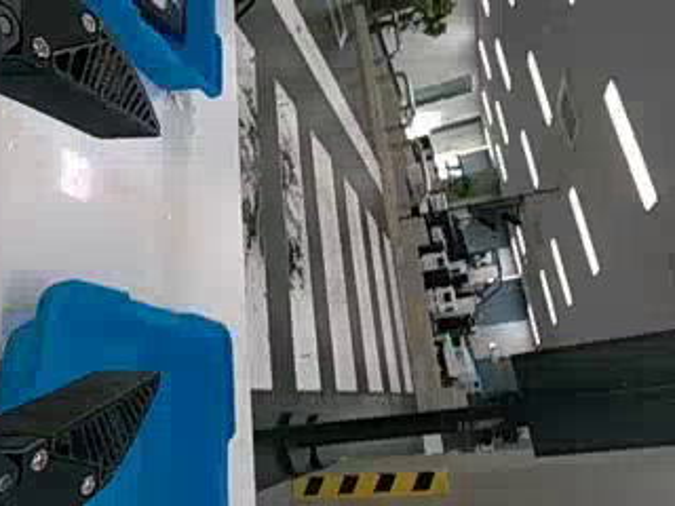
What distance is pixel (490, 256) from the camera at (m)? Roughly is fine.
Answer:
10.0
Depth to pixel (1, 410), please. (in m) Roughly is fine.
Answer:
0.3
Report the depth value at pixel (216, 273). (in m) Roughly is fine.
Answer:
0.6
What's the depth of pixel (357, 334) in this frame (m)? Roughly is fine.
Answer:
4.2
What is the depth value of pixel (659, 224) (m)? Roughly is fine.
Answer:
4.1
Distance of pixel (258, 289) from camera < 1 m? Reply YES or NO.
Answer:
NO
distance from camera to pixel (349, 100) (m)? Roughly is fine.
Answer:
6.9
